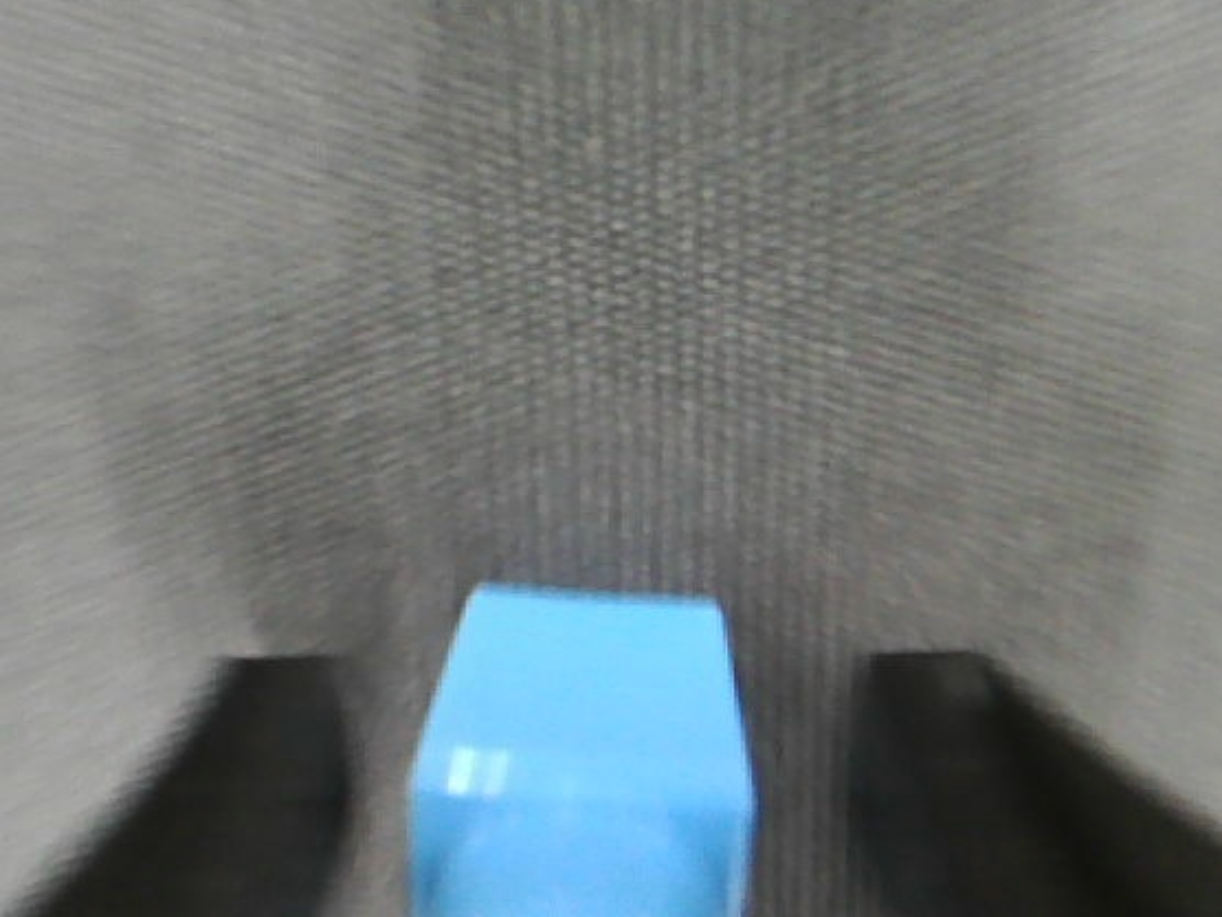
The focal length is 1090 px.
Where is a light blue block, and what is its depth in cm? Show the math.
Location: (585, 790)
Endpoints: (412, 794), (752, 799)
Size in pixels = √((752 - 412)² + (799 - 794)²) = 340 px
Real size ≈ 3.0 cm
Distance = focal length · real size / size in pixels = 1090 · 3.0 / 340 = 9.6 cm
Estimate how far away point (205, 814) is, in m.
0.085
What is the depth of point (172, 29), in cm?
11.1
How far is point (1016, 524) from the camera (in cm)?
12.5
